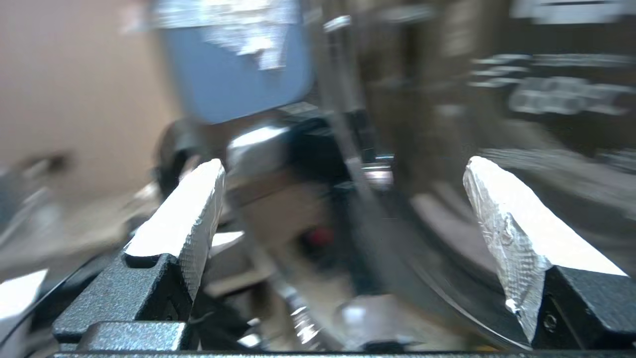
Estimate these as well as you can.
### I want to know how far point (151, 94) is from the camera. No need to be exact.
1.5 m.

### Say how far point (42, 143) is from point (90, 65). No need to be exact.
0.4 m.

### Estimate how far from the lens point (103, 169) is. No need to be exact.
1.6 m.

